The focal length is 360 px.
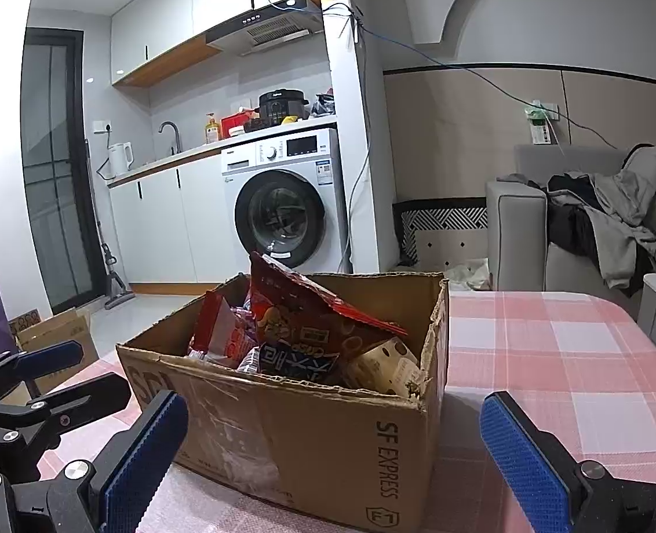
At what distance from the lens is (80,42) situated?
222.3 cm

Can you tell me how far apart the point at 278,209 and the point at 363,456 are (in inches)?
77.79

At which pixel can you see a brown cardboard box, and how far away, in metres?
[329, 439], 0.173 metres

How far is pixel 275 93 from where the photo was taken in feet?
7.010

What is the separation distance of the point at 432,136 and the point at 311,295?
2303 mm

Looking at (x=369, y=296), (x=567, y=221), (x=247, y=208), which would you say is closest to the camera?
(x=369, y=296)

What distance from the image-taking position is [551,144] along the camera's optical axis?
1918mm

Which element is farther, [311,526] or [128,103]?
[128,103]

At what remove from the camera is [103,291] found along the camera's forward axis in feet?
9.265

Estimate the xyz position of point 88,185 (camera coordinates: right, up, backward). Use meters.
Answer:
(-2.138, 0.768, -2.611)

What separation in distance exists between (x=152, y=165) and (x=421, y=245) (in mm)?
2154

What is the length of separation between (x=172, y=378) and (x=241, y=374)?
62 mm

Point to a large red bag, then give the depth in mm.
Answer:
(311, 318), 232 mm

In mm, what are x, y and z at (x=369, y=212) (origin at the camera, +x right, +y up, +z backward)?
(211, 275, -1802)

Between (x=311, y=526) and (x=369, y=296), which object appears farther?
(x=369, y=296)

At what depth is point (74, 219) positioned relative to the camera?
2524mm

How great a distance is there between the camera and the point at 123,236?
2878mm

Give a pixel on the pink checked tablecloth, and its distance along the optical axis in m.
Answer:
(572,359), 0.348 m

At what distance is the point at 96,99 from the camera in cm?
250.9

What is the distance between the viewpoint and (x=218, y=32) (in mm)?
2080
